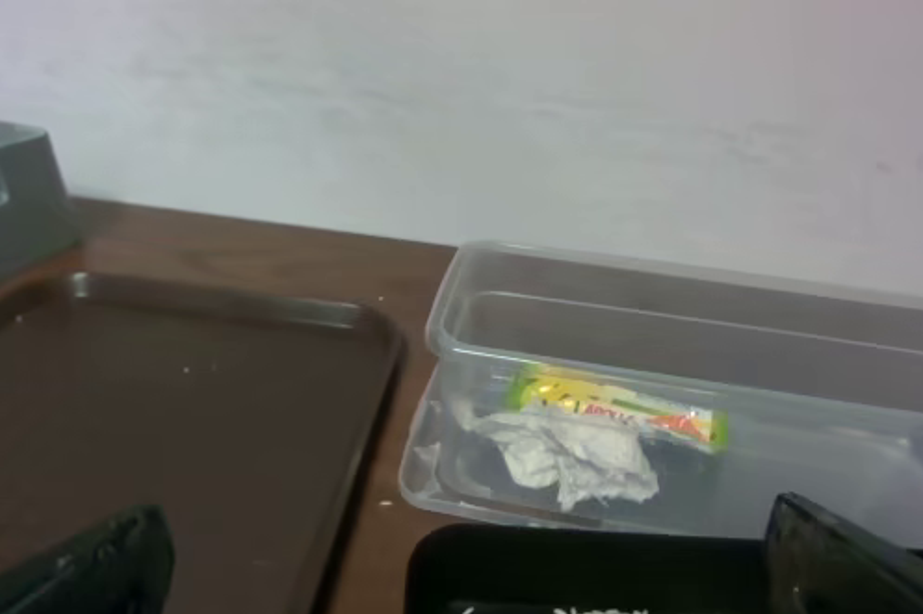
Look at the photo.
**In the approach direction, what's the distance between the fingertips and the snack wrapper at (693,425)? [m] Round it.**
0.24

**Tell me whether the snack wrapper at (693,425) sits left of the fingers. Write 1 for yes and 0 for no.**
0

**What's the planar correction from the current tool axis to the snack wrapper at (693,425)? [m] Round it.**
right by 0.14; down by 0.13

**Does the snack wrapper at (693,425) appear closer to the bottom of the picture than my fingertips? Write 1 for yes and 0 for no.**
0

